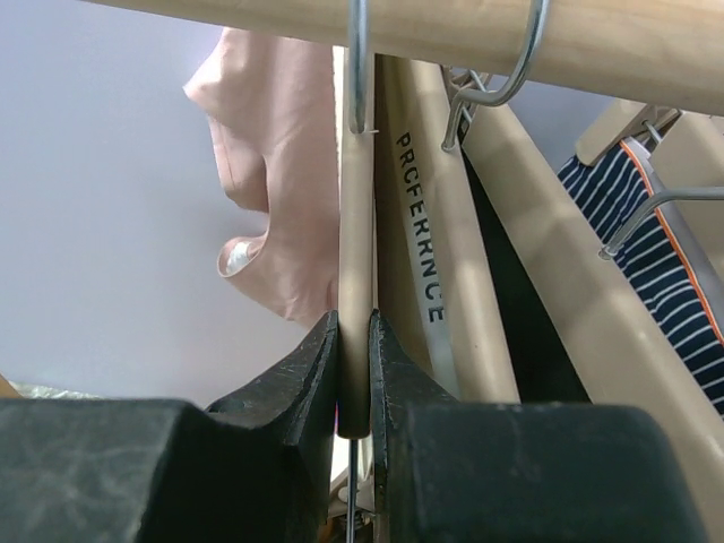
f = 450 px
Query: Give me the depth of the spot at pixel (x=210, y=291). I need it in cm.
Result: The spot at pixel (x=210, y=291) sits about 41.5 cm away.
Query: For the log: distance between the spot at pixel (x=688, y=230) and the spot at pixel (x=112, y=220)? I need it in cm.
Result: About 39.3 cm apart.
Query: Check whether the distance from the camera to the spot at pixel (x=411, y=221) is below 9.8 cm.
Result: No
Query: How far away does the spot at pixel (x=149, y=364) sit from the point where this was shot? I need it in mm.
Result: Its depth is about 527 mm.
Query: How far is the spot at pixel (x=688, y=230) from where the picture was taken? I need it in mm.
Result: Maybe 194 mm.
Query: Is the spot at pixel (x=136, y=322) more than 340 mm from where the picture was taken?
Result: Yes
